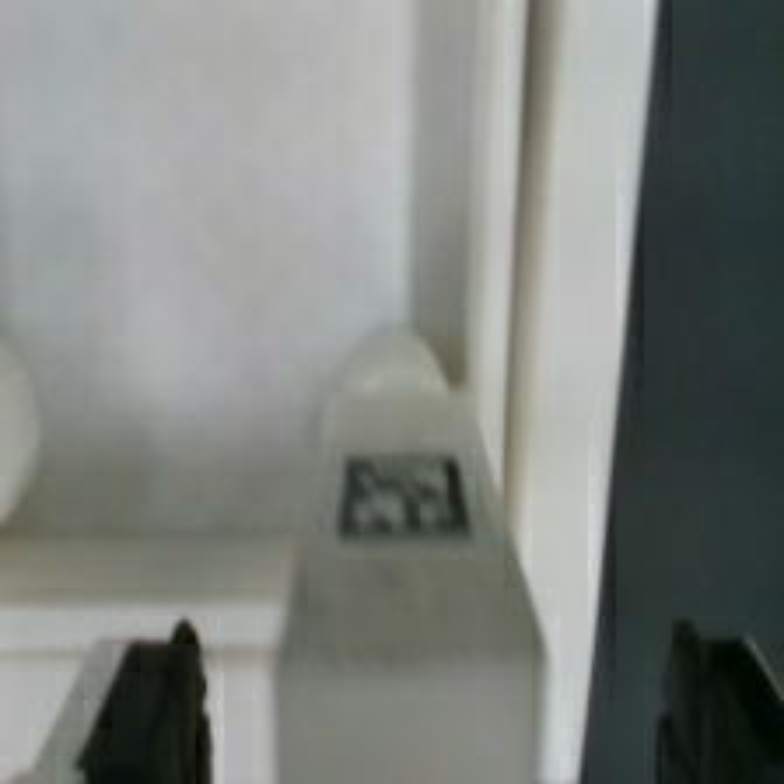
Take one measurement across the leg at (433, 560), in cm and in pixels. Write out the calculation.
Real size ≈ 3.1 cm
Edge pixels: (302, 560), (512, 560)
Size in the image = 512 - 302 = 210 px
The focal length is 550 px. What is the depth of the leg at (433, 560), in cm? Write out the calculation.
Depth = focal length × real size / size in the image = 550 × 3.1 / 210 = 8.1 cm
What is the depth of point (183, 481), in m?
0.16
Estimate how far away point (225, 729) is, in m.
0.14
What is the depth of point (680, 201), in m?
0.15
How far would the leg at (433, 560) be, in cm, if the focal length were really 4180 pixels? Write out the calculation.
Depth = focal length × real size / size in the image = 4180 × 3.1 / 210 = 61.7 cm
